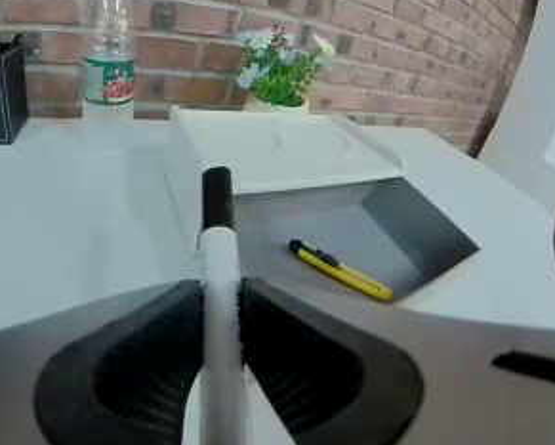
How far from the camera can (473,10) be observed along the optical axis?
2.163 feet

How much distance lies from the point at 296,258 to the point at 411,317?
7.60 inches

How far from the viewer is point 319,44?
0.317 meters

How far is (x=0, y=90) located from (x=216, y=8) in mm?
329

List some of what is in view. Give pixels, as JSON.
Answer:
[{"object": "white marker", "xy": [220, 403]}]

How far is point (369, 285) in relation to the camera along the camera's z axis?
0.887ft

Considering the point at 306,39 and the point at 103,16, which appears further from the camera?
the point at 306,39

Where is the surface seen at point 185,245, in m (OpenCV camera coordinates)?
(-0.080, 0.023, 0.255)

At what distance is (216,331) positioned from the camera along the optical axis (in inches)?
4.53

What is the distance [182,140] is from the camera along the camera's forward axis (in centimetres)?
24.9

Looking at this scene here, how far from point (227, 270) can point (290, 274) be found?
0.142 metres

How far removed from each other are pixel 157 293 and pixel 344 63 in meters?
0.603

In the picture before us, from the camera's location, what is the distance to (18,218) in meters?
0.203

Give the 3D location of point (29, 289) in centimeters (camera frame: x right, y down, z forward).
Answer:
(-17.5, 6.2, 17.1)

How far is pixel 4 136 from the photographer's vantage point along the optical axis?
0.246 meters

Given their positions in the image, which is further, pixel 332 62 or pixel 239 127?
pixel 332 62

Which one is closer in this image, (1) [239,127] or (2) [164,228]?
(2) [164,228]

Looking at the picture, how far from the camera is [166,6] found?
1.021 feet
